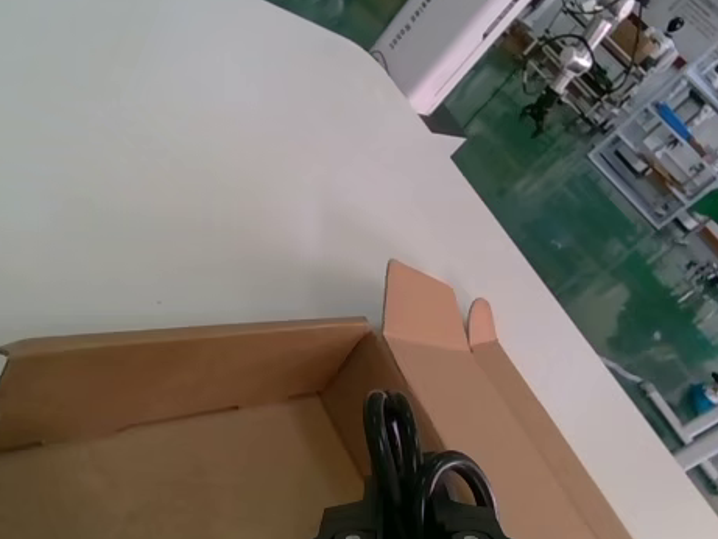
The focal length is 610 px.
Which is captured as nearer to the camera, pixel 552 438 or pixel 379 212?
pixel 552 438

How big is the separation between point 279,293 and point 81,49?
21.9 centimetres

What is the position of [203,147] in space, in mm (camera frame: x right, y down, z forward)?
(-109, -86, 437)

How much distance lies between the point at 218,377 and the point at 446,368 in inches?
6.50

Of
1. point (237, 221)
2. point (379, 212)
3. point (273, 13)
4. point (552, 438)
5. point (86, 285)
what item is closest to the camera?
point (86, 285)

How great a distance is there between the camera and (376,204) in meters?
0.549

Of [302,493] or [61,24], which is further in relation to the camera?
[61,24]

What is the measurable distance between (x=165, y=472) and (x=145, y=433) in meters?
0.018

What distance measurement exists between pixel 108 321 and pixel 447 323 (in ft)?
0.742

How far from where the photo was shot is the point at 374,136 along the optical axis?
25.92 inches

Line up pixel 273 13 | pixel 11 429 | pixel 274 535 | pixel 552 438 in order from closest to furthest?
pixel 11 429 → pixel 274 535 → pixel 552 438 → pixel 273 13

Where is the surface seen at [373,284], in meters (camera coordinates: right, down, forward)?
(0.011, 0.011, 0.455)

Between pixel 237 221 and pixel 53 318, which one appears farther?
pixel 237 221

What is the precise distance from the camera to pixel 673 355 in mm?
3502

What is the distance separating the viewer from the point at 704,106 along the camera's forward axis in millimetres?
5194

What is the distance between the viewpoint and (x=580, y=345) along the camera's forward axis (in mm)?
618

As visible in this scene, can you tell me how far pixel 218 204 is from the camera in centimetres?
40.3

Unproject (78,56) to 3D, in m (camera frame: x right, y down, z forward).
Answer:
(-0.186, -0.142, 0.416)

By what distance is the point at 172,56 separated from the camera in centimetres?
49.5

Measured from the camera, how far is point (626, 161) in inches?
216.66

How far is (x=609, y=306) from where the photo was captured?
10.998 ft

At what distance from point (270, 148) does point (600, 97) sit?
6058 mm

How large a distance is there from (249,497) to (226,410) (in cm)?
4.3
